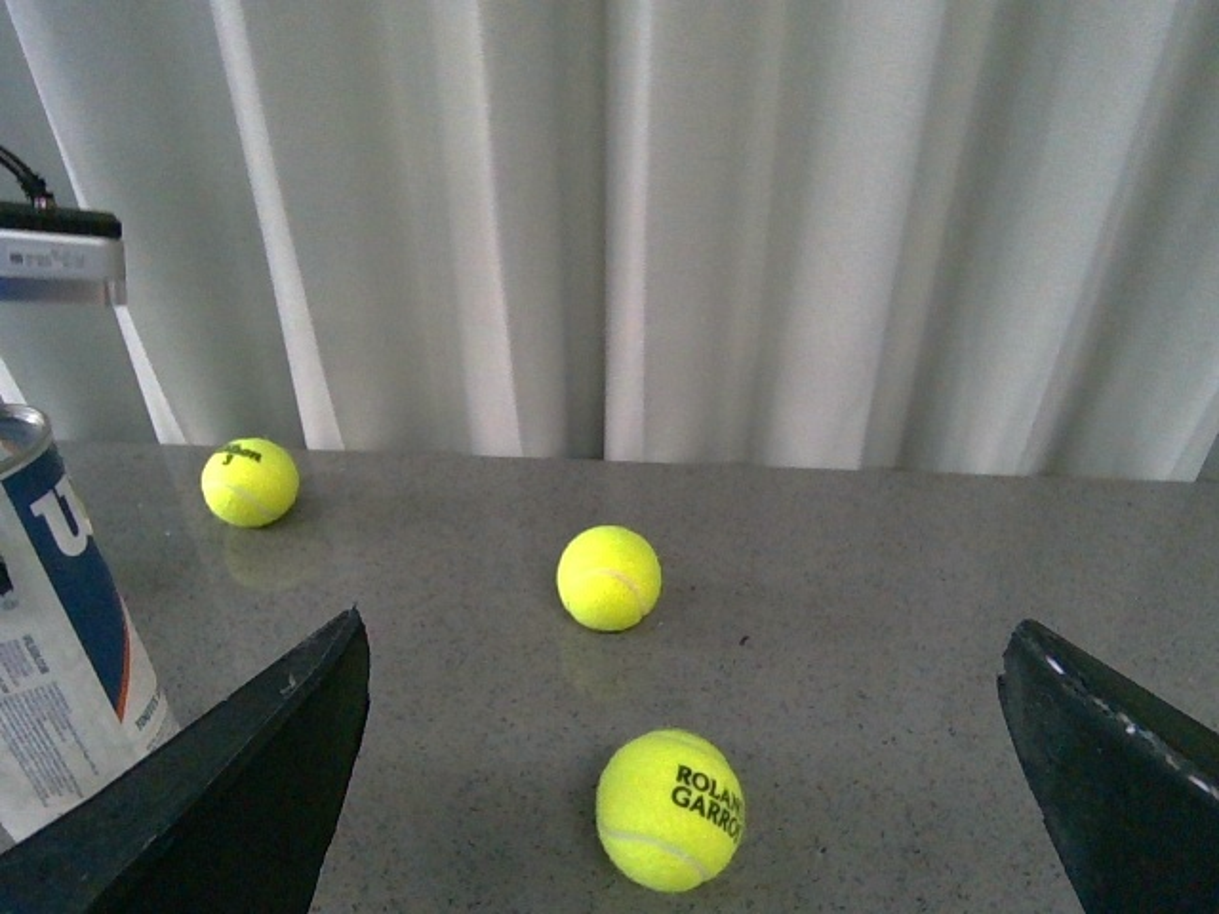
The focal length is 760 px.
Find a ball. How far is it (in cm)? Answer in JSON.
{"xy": [671, 800], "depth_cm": 32.1}
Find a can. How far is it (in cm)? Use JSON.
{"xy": [82, 699], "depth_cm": 29.1}
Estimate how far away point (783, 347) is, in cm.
65.8
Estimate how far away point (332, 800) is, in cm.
8.9
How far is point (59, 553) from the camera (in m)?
0.270
